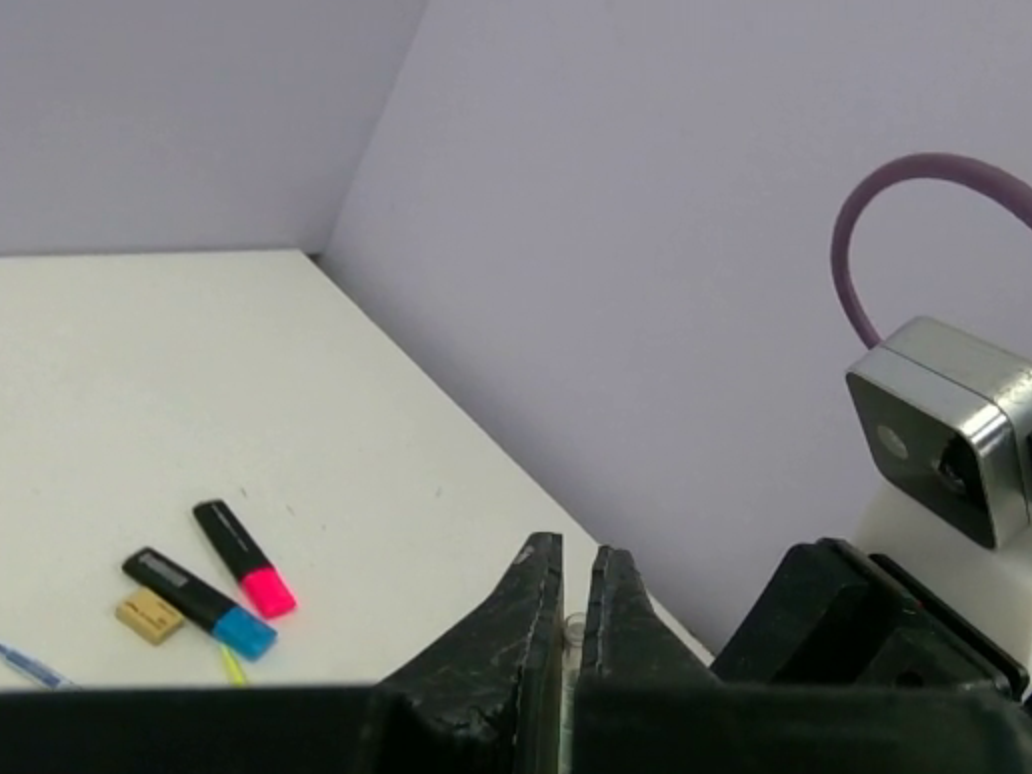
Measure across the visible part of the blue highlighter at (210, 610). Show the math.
Real size ≈ 10.5 cm
Endpoints: (133, 556), (266, 649)
Size in pixels = sqrt((266 - 133)^2 + (649 - 556)^2) = 162 px
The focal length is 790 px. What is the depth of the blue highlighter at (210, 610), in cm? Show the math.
Distance = focal length * real size / size in pixels = 790 * 10.5 / 162 = 51.2 cm
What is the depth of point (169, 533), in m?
0.547
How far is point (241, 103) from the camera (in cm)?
70.9
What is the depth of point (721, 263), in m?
0.726
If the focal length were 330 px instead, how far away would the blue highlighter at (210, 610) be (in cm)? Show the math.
Distance = focal length * real size / size in pixels = 330 * 10.5 / 162 = 21.4 cm
